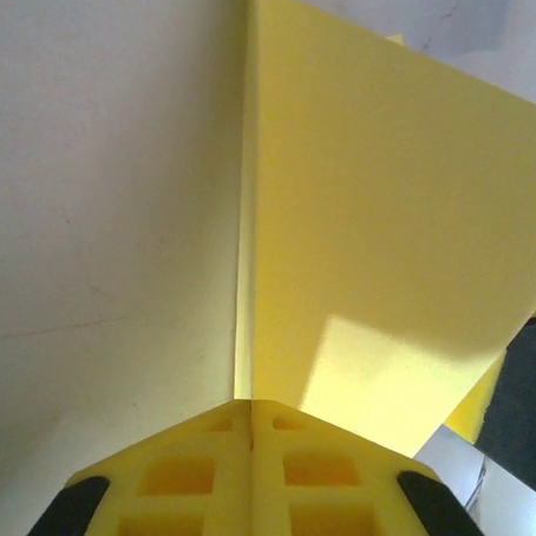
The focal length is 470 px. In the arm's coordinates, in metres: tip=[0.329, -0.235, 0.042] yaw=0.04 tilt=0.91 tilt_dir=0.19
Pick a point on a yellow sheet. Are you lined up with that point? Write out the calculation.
Yellow sheet: at (398, 229)
Where the gripper would land if lowered vertically: (170, 382)
Offset right in the image ~ 0.048 m
Offset up in the image ~ 0.031 m
Image right, in the arm's axes = (cos(yaw), sin(yaw)) = (cos(0.04), sin(0.04)) = (0.999, 0.040)
Image up, in the arm's axes = (-sin(yaw), cos(yaw)) = (-0.040, 0.999)
Move = offset right * image right + offset up * image up = 0.048 * (0.999, 0.040) + 0.031 * (-0.040, 0.999) = (0.047, 0.033) m
Goal = tip + move = (0.329, -0.235) + (0.047, 0.033) = (0.376, -0.202) m
Length of the move = sqrt(0.047**2 + 0.033**2) = 0.057 m
Lined up (within 0.02 m)? 0.057 >= 0.02, so no
